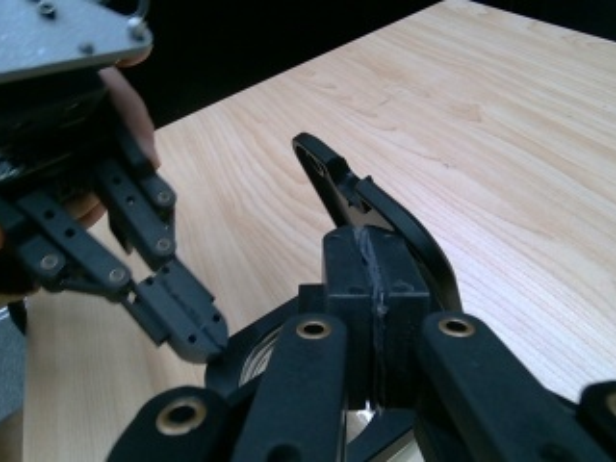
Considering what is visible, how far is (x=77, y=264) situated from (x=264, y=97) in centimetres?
38.5

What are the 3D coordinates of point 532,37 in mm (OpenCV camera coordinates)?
(249, -215, 452)

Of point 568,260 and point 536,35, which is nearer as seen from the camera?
point 568,260

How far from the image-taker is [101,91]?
148 mm

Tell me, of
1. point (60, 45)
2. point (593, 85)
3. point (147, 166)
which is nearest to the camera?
point (60, 45)

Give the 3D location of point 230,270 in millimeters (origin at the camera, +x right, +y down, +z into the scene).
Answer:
(-59, 30, 322)

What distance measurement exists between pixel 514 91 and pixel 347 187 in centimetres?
34.2

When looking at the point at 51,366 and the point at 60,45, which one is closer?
the point at 60,45

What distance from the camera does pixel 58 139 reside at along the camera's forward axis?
16.1 centimetres

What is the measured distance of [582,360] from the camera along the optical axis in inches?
8.56

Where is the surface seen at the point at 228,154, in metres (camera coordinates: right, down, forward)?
(-0.081, -0.078, 0.430)

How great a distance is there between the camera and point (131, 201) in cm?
17.4

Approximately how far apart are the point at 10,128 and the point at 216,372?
11.0 cm

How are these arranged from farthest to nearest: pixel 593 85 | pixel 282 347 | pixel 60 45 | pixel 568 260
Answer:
pixel 593 85, pixel 568 260, pixel 60 45, pixel 282 347

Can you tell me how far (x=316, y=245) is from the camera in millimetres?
319

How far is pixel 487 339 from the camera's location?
0.066 m

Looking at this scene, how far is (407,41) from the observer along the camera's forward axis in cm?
51.2

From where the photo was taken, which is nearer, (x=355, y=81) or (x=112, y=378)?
(x=112, y=378)

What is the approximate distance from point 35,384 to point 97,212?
0.168 m

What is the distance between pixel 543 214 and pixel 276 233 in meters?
0.198

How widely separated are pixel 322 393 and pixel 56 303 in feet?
1.151

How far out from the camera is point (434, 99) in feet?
1.360

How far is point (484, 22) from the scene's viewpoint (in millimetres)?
503
